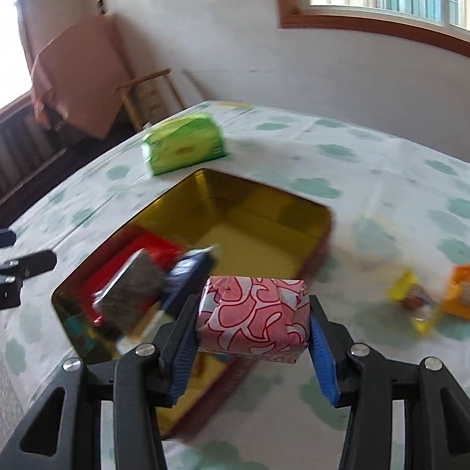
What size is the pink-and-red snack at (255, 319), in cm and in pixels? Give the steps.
True size ≈ 4.5 cm
Edges: (198, 316), (309, 322)
Size in pixels = √((309 - 198)² + (322 - 316)²) = 111 px
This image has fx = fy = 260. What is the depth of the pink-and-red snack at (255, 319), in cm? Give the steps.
Distance from the camera = focal length · true size / size in pixels = 260 · 4.5 / 111 = 10.5 cm
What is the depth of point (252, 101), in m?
1.323
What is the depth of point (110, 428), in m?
0.141
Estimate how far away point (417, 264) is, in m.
0.228
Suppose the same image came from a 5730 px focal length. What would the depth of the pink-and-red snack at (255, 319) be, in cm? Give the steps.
Distance from the camera = focal length · true size / size in pixels = 5730 · 4.5 / 111 = 232.3 cm
